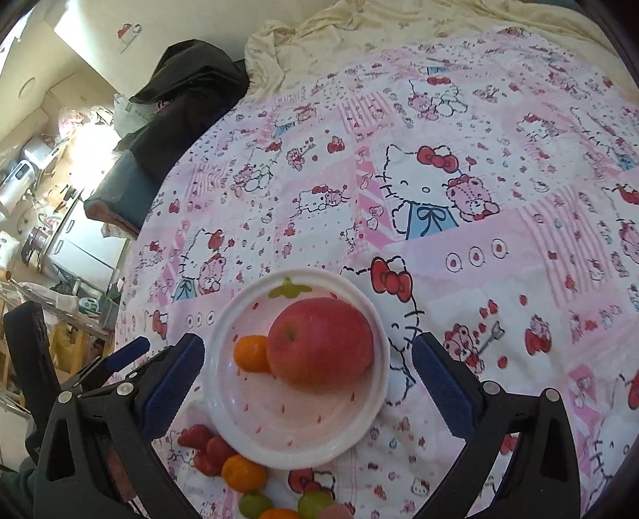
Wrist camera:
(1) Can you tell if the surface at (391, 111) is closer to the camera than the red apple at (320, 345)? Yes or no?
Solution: No
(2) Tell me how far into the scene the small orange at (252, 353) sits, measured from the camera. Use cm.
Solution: Depth: 21.8 centimetres.
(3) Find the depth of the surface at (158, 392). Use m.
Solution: The depth is 0.060 metres.
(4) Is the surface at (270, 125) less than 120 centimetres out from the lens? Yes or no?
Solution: Yes
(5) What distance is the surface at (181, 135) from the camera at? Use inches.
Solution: The surface at (181, 135) sits about 26.0 inches away.
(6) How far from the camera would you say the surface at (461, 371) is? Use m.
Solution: The surface at (461, 371) sits about 0.076 metres away.
